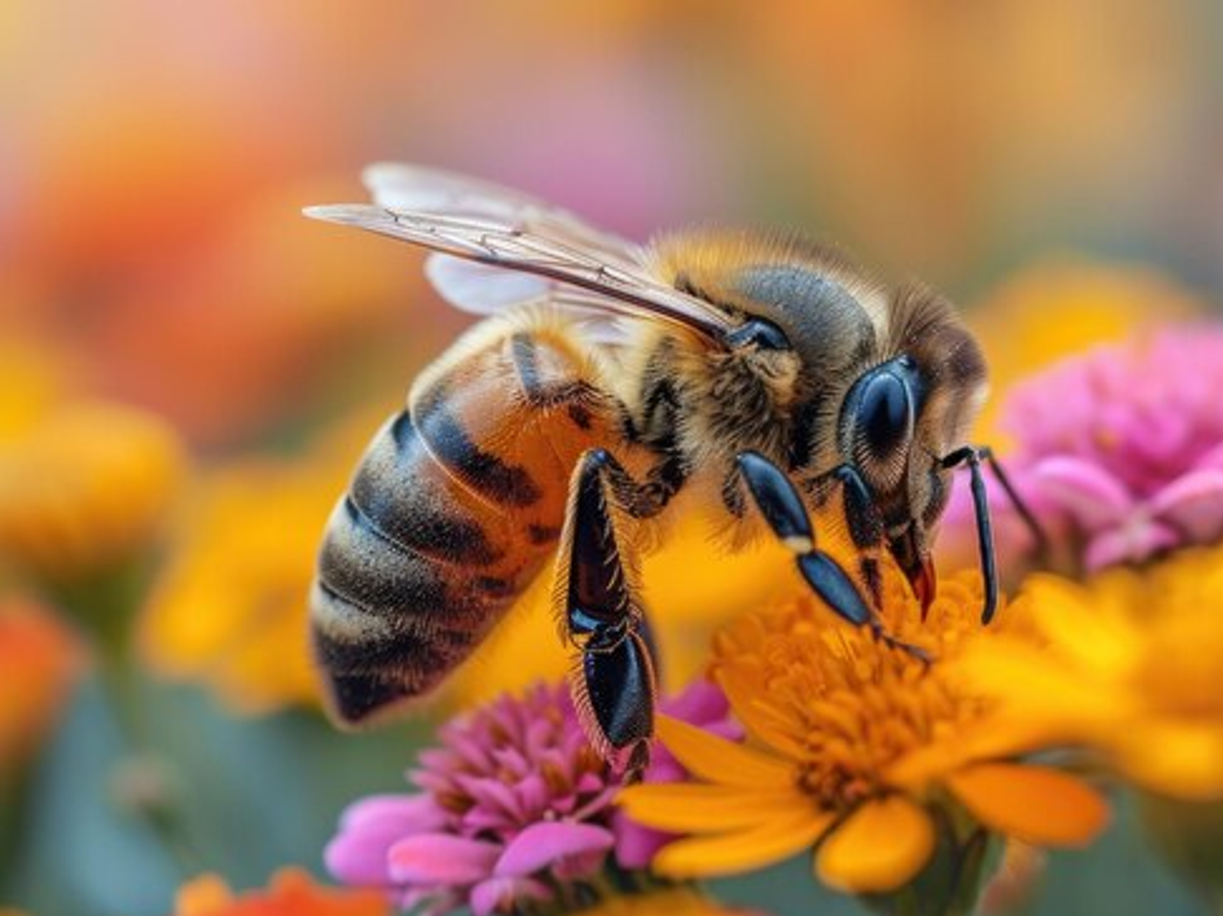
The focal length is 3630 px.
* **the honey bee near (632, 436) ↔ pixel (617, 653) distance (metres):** 0.006
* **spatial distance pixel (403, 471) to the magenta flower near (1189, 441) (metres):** 0.016
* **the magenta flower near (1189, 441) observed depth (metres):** 0.073
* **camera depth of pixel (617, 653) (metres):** 0.069
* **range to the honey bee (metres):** 0.073
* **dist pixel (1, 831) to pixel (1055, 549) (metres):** 0.028
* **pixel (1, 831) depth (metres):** 0.086
